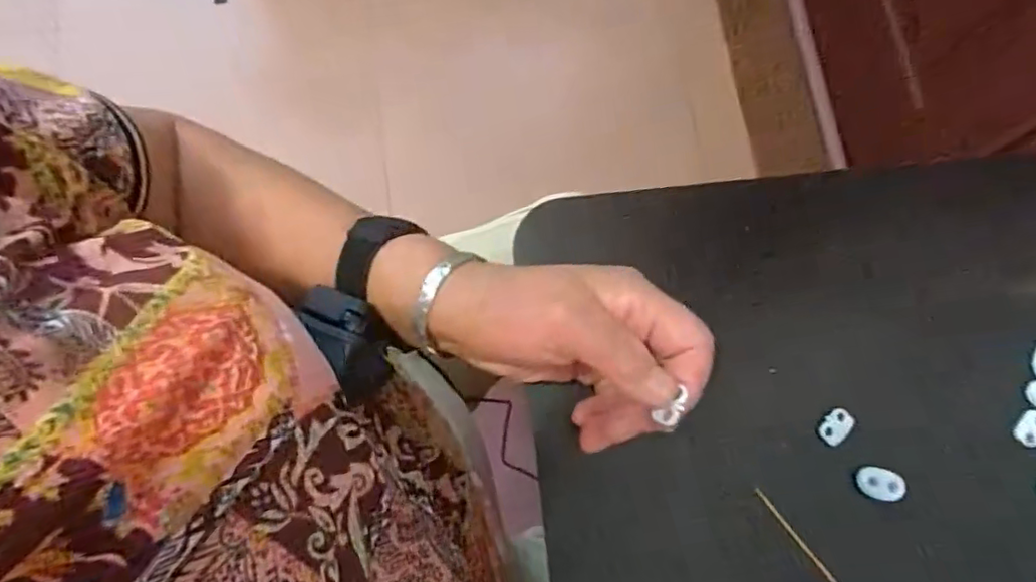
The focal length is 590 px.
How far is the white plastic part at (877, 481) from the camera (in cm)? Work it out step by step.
Edges: (855, 475), (906, 492)
Real span ≈ 2.7 cm
Apparent span = √((906 - 855)² + (492 - 475)²) = 54 px
Distance from the camera = focal length · real span / apparent span = 590 · 2.7 / 54 = 29.5 cm
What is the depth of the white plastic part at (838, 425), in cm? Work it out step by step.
Edges: (849, 413), (822, 440)
Real span ≈ 2.0 cm
Apparent span = √((849 - 822)² + (440 - 413)²) = 38 px
Distance from the camera = focal length · real span / apparent span = 590 · 2.0 / 38 = 31.1 cm
